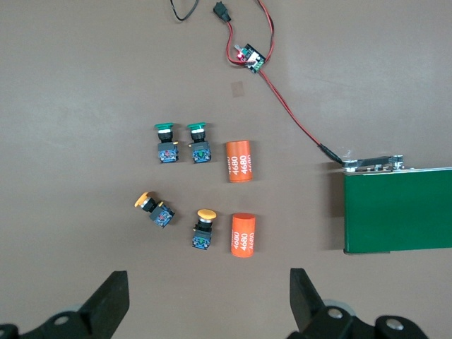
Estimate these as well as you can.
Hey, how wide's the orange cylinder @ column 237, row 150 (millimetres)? 45 mm or so.
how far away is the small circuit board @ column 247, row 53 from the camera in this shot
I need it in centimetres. Estimated at 53.0 cm.
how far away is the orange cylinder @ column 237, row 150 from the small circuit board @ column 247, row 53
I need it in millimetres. The distance is about 190 mm.
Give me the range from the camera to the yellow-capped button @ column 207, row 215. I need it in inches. About 22.2 in.
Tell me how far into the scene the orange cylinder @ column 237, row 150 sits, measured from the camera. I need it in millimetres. That's 526 mm.
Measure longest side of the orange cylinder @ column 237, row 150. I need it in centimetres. 7.9 cm, roughly.
